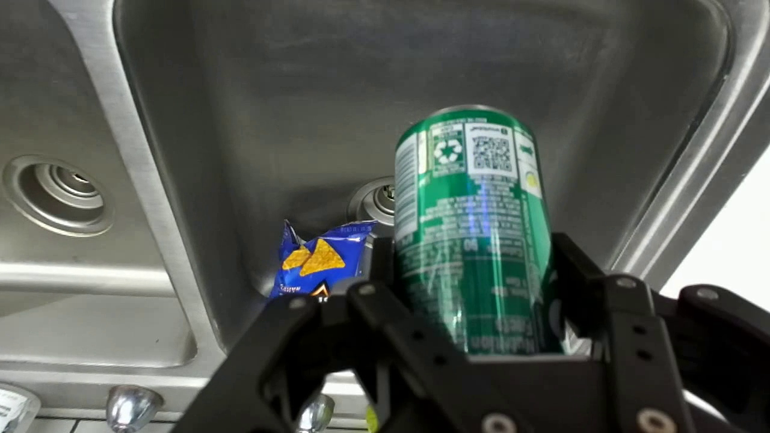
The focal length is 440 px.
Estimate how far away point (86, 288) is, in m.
0.509
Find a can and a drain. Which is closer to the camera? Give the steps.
Can: at (471, 230), depth ≈ 13.8 cm
Drain: at (55, 194), depth ≈ 47.5 cm
Compare the depths: 13.8 < 47.5
Closer: can
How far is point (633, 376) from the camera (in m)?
0.080
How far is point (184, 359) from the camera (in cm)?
47.1
